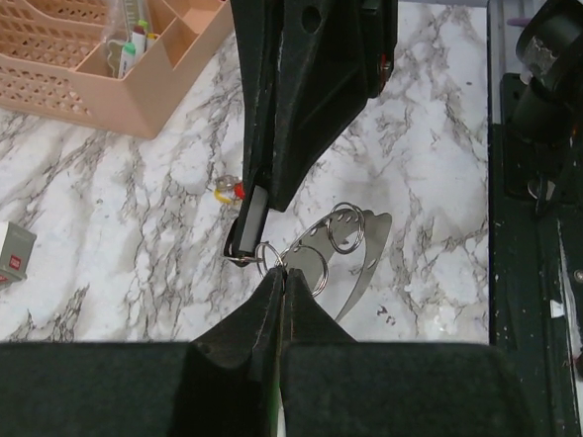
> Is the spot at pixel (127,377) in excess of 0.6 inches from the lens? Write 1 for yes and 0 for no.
1
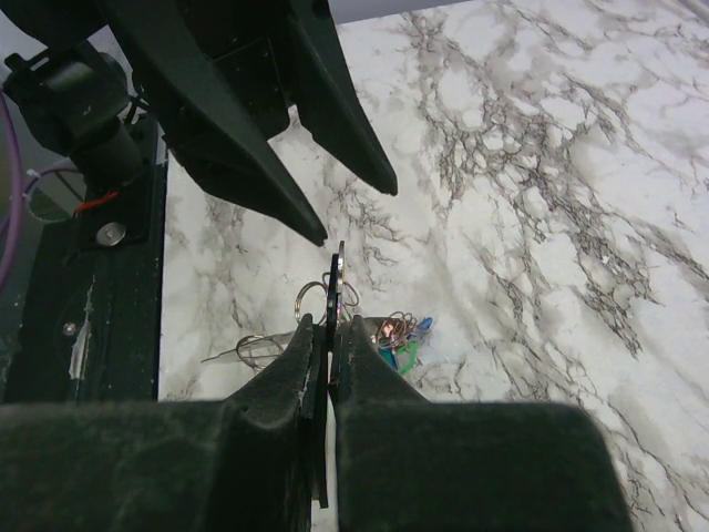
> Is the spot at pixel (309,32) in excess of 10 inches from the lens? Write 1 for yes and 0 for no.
0
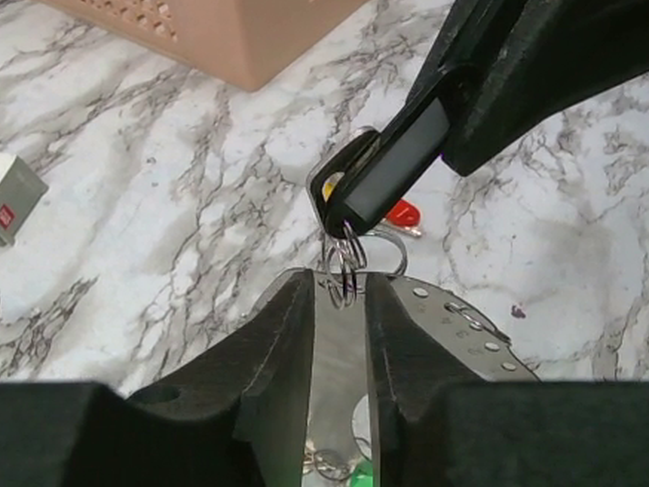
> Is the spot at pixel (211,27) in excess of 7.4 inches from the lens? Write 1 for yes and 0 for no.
1
